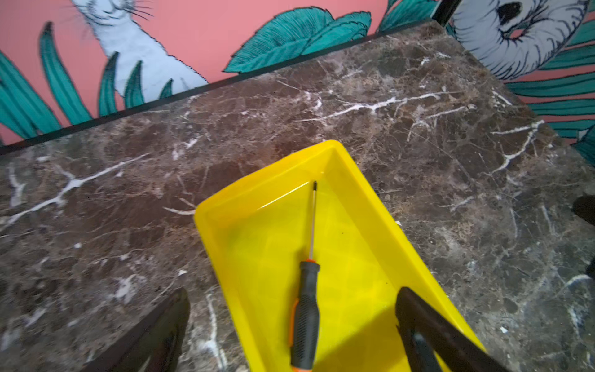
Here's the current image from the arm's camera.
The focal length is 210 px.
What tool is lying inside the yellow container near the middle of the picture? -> A screwdriver
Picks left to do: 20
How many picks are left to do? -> There are 20 picks left to do.
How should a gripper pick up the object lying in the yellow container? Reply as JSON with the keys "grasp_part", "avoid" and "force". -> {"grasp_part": "the thick handle", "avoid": "the thin metal shaft and hitting the container walls", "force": "firm but moderate"}
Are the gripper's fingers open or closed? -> Open
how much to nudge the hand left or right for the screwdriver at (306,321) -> About 1.5 cm right, I think.
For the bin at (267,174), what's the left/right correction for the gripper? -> Should be 2.6 cm left.
